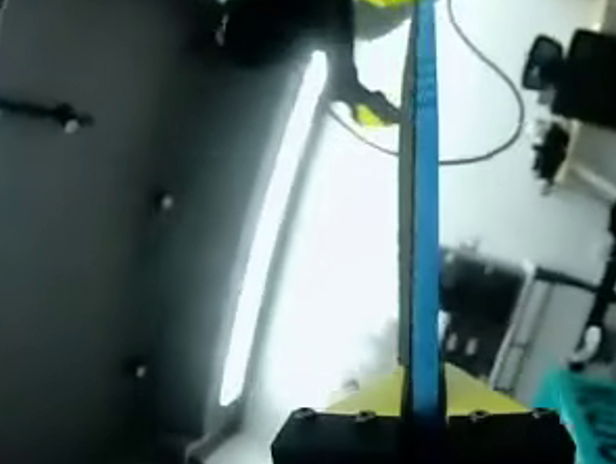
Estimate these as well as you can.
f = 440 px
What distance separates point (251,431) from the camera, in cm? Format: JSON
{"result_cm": 389}
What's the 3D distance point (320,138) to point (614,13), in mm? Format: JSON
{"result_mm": 2337}
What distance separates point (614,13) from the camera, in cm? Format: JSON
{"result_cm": 206}
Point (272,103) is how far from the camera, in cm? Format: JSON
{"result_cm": 316}
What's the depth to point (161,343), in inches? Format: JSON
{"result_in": 142}
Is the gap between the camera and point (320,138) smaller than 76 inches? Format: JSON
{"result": false}
